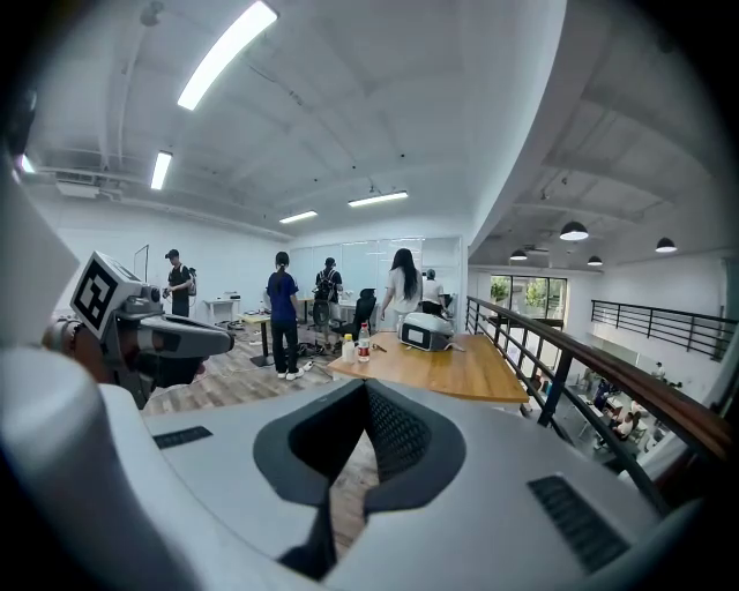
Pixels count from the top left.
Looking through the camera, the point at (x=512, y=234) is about 4.8 m away.
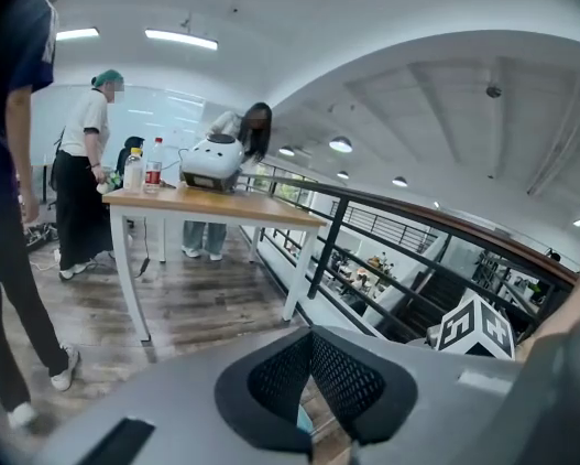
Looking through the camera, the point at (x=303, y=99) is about 1.9 m away.
